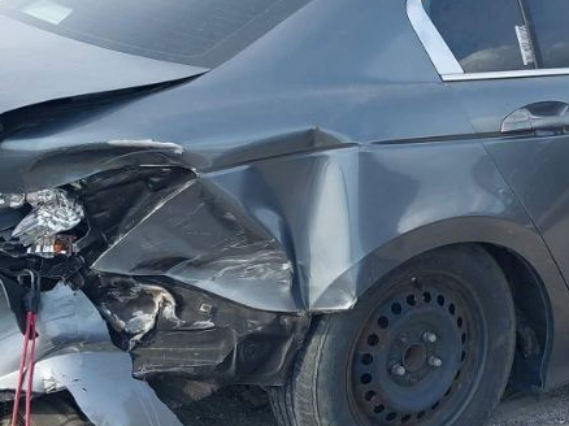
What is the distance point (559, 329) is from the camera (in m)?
3.64

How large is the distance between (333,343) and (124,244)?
24.1 inches

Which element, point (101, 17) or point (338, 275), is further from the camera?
point (101, 17)

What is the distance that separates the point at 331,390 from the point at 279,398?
0.54 feet

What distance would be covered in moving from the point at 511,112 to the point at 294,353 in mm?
942

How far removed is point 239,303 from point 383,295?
43cm

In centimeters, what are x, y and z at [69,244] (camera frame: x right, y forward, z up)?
(-54, 307, -8)

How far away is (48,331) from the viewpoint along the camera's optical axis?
3002 millimetres

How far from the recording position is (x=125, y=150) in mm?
2931

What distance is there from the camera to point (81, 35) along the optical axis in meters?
3.56

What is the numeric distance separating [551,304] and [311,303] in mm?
908

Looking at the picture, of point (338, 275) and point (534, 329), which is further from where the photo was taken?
point (534, 329)

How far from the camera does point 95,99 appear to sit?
9.94 feet

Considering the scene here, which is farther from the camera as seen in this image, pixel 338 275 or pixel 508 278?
pixel 508 278

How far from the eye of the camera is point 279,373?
3222 millimetres

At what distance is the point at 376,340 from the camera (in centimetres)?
332

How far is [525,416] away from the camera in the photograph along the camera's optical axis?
12.9 feet

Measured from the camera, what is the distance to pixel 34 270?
10.0 ft

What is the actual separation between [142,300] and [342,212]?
0.58 meters

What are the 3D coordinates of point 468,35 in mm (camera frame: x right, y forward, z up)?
(538, 3420, 521)

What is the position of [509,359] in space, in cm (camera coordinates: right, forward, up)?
(70, 361, -46)
